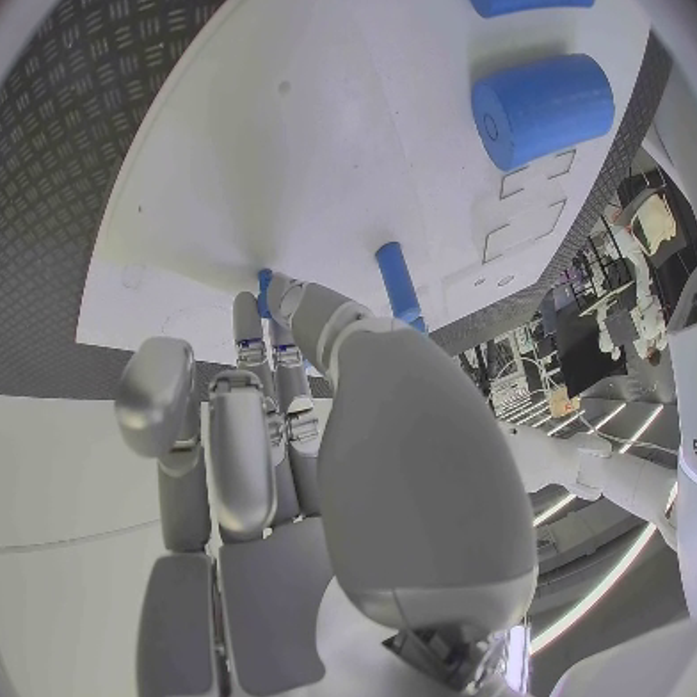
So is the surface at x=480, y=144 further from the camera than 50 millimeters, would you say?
yes
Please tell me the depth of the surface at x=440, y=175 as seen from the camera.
The photo places the surface at x=440, y=175 at a depth of 116 millimeters.
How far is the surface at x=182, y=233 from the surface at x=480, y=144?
The direct distance between the surface at x=182, y=233 and the surface at x=480, y=144 works out to 155 millimeters.
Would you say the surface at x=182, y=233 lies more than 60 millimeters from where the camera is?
yes
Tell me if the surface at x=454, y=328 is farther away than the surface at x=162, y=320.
yes
